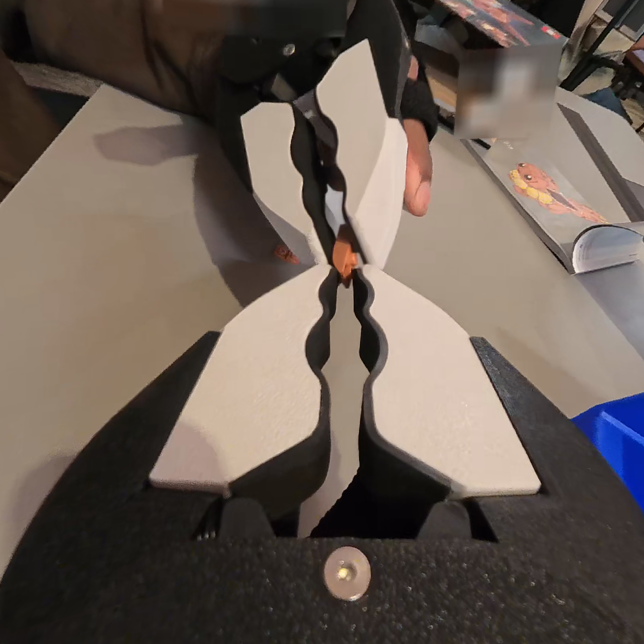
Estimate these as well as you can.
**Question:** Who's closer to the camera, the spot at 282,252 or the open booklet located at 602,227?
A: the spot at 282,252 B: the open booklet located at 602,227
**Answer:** A

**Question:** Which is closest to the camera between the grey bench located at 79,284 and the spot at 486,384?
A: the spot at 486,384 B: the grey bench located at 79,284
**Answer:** A

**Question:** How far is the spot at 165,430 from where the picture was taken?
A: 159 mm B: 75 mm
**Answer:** B

